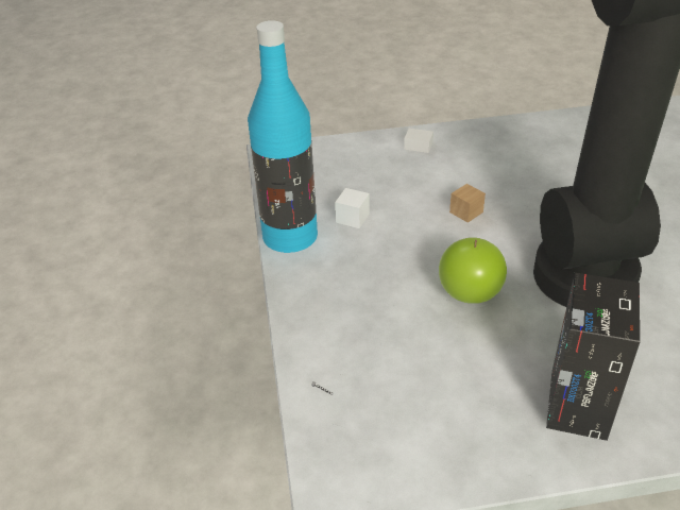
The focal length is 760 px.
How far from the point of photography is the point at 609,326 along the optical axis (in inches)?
27.22

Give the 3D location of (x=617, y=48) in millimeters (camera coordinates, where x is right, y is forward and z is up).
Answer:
(266, 726, 198)

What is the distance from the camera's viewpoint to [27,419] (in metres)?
1.809

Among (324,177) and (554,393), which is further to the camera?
(324,177)

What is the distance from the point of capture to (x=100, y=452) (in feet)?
5.681

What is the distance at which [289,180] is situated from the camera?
0.938 meters

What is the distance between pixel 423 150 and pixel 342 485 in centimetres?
60.2

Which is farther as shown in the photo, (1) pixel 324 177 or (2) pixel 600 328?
(1) pixel 324 177

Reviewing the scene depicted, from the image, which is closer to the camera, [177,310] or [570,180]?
[570,180]

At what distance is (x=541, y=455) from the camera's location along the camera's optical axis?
0.764 meters

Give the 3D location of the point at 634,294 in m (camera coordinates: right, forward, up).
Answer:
(0.281, 0.722, -0.038)

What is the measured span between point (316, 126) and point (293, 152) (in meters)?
1.890

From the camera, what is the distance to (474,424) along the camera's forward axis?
2.608 ft

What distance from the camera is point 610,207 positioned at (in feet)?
2.739

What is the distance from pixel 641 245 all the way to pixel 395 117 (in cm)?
200.8

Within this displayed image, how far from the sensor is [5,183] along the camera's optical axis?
8.405ft

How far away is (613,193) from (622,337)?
20.3cm

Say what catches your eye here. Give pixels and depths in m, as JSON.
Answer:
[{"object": "cube", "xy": [352, 207], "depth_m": 1.030}, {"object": "box", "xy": [594, 355], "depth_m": 0.703}, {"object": "bottle", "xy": [282, 150], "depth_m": 0.909}, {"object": "block", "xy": [466, 203], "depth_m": 1.033}]
